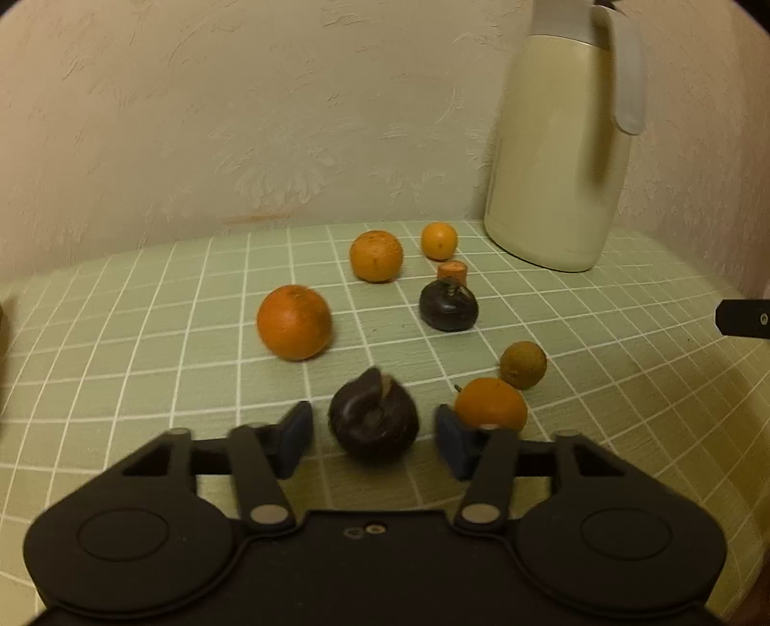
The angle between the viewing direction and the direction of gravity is 53 deg.
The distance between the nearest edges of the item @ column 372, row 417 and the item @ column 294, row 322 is 1.8 inches.
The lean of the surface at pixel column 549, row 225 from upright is 1 deg.
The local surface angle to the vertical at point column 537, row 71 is 5 deg.
